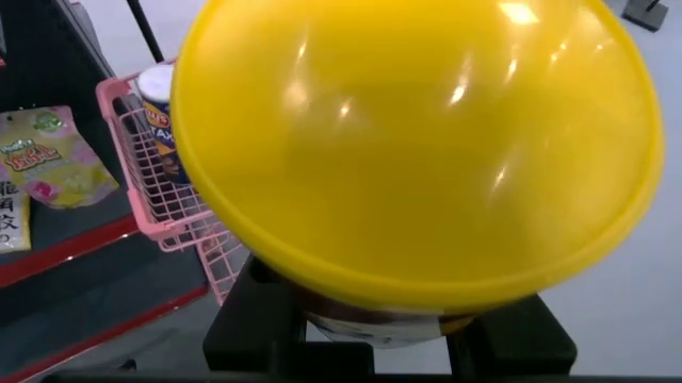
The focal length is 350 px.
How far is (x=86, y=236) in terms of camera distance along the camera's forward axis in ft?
2.251

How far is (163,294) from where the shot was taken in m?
1.023

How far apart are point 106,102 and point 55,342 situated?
76.3 cm

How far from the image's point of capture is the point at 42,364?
93.9 centimetres

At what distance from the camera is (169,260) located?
106.2 cm

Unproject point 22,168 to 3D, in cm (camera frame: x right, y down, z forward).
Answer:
(-53.6, -4.3, 60.4)

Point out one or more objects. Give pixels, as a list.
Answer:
- yellow lid (415, 138)

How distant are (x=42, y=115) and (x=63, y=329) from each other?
0.683 m

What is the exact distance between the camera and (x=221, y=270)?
1.108m

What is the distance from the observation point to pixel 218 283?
106.2 cm

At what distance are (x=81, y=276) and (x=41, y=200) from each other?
0.465 m

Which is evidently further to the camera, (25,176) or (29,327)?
(29,327)

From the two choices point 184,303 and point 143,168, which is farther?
point 184,303

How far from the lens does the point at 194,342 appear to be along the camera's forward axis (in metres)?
1.042

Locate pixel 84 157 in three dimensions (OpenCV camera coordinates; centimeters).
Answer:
(-45.0, -6.3, 62.9)

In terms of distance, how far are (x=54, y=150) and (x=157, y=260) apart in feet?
1.772

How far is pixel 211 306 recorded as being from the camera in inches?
42.97
